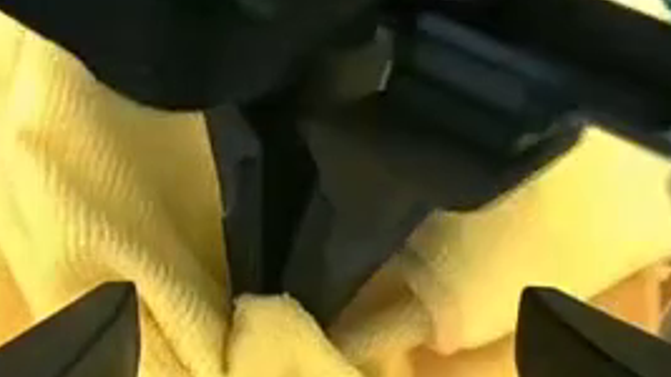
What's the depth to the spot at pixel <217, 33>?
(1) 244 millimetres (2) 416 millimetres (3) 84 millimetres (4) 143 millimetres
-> (3)
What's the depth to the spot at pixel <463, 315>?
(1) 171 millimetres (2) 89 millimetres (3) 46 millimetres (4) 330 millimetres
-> (1)
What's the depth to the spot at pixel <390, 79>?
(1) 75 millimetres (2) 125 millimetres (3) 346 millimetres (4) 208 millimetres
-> (2)
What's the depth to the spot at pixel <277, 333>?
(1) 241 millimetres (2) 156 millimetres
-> (2)
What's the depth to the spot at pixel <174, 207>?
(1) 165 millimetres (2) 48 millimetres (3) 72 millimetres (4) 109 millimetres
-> (1)
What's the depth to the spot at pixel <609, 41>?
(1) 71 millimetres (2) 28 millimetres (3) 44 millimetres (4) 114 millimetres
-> (4)
